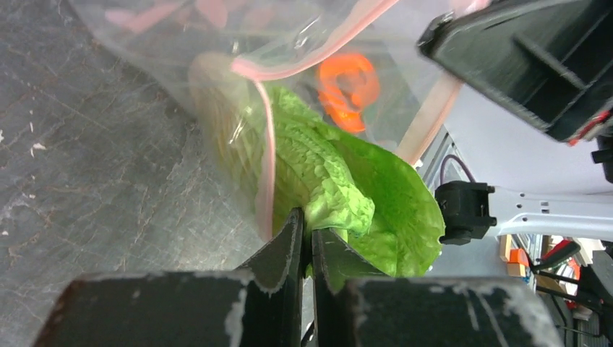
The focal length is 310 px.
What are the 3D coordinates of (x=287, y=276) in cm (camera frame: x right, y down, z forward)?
(-0.6, 2.3, 7.1)

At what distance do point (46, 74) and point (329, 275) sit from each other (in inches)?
13.06

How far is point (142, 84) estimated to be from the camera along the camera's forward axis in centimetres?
32.3

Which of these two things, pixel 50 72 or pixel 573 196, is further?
pixel 573 196

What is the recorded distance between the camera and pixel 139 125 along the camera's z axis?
0.31m

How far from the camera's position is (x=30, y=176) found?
25.2 cm

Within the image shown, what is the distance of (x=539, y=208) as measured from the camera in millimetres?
410

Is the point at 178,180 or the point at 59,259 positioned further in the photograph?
the point at 178,180

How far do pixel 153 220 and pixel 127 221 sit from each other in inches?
0.89

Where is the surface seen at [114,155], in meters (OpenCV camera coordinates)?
(-0.186, -0.018, 0.293)

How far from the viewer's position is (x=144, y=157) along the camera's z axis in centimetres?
30.9

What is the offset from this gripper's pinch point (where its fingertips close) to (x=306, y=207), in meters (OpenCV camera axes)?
(0.000, -0.004, -0.013)

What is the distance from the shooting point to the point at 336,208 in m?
0.13

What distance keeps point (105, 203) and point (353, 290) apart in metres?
0.31

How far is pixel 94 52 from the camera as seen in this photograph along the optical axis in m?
0.30

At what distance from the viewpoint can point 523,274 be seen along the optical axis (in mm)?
766

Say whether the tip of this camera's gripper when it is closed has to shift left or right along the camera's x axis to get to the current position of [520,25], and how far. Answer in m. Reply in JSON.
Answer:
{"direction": "right", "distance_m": 0.084}

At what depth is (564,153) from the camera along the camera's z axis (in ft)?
2.05

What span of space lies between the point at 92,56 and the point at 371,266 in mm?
345

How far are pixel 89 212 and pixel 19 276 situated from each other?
0.06m

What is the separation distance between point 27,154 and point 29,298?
0.11 metres

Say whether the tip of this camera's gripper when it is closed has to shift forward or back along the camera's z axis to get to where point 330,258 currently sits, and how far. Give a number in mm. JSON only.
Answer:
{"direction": "back", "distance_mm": 63}

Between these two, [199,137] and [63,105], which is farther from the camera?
[199,137]

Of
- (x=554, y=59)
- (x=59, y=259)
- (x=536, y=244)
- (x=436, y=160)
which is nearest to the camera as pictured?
(x=554, y=59)

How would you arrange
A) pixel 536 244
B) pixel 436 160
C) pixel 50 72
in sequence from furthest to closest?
pixel 536 244, pixel 436 160, pixel 50 72

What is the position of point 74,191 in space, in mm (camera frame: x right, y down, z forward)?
(-205, 14, 268)

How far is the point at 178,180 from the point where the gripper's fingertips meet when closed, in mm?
224
